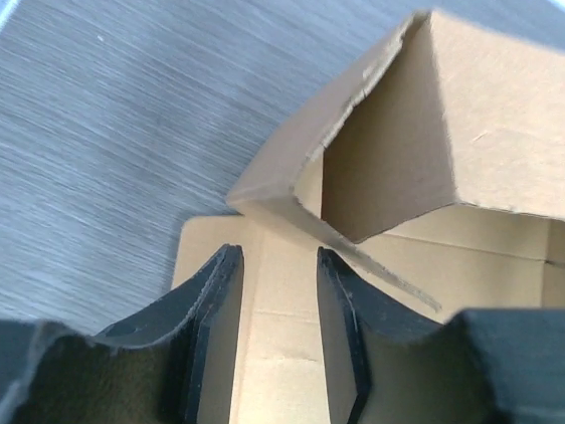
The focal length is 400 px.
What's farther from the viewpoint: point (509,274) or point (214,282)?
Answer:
point (509,274)
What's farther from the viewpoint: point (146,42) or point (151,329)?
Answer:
point (146,42)
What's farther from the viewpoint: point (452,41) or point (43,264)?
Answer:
point (43,264)
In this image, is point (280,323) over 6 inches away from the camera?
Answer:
yes
